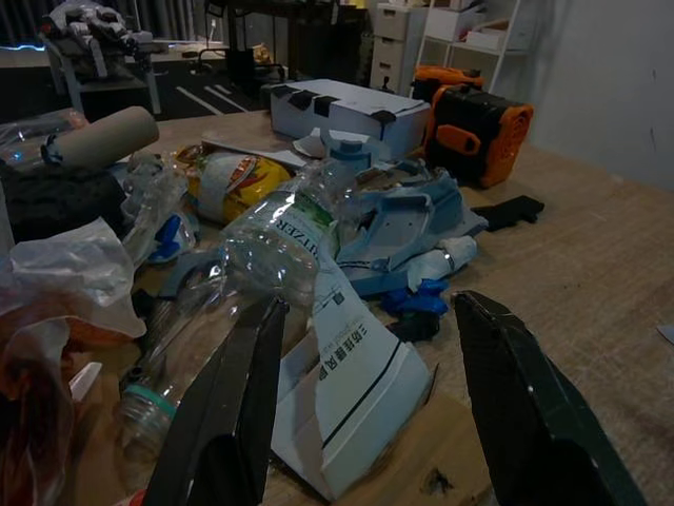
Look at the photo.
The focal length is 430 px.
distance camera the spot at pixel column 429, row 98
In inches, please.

19.4 in, roughly.

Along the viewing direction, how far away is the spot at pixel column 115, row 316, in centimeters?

Somewhere near 15.1 cm.

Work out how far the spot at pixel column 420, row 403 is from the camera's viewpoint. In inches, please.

That's 7.9 in.

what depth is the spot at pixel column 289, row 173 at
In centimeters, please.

About 35.2 cm.

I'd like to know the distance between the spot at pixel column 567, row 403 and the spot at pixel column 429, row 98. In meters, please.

approx 0.474 m

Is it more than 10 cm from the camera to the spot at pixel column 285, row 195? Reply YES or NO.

YES.

